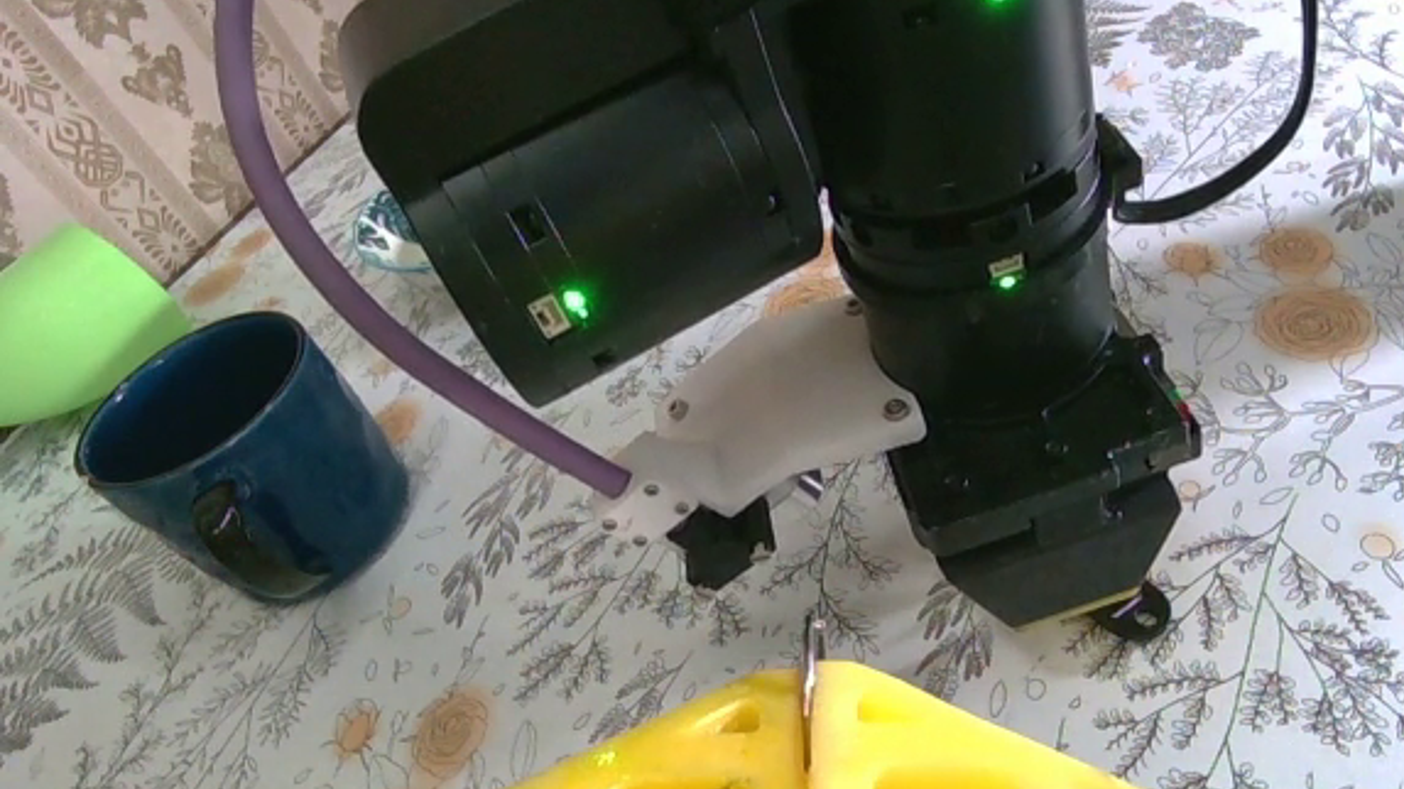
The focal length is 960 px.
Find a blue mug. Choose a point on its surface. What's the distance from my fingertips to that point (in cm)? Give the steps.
Where the fingertips would meet: at (810, 715), depth ≈ 9.4 cm
Blue mug: at (236, 444), depth ≈ 32.2 cm
Ahead = object depth − fingertip depth = 32.2 − 9.4 = 22.8 cm
Right of the fingertips ≈ -19.1 cm
Down from the fingertips ≈ -0.8 cm
Straight-line distance = √(ahead² + right² + down²) = √(22.8² + (-19.1)² + (-0.8)²) = 29.8 cm
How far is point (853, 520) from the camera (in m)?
0.34
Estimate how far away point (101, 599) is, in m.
0.41
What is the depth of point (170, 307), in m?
0.52
